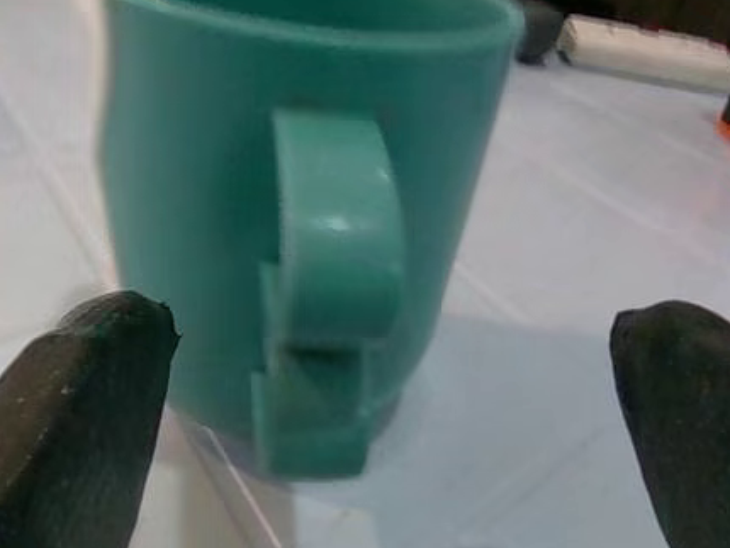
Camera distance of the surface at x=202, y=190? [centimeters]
11.3 centimeters
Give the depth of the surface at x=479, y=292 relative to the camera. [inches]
8.8 inches
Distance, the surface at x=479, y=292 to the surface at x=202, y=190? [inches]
5.1 inches
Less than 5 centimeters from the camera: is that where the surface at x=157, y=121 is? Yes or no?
no
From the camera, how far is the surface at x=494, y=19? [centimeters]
13.9 centimeters
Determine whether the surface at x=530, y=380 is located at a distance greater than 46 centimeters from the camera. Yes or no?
no
